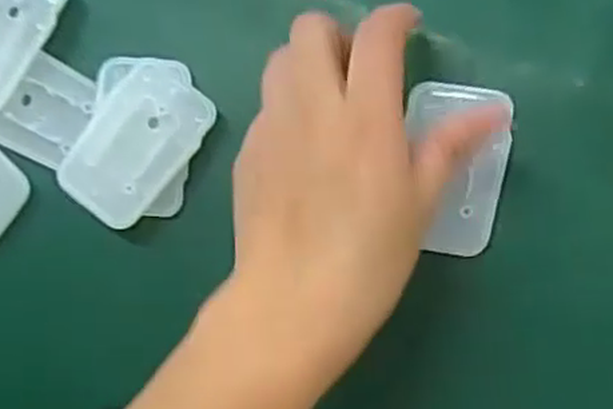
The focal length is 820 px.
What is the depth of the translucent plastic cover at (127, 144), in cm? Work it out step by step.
Endpoints: (186, 67), (98, 221)
Actual span ≈ 7.7 cm
Apparent span = √((186 - 98)² + (221 - 67)²) = 177 px
Depth = focal length × actual span / apparent span = 820 × 7.7 / 177 = 35.7 cm
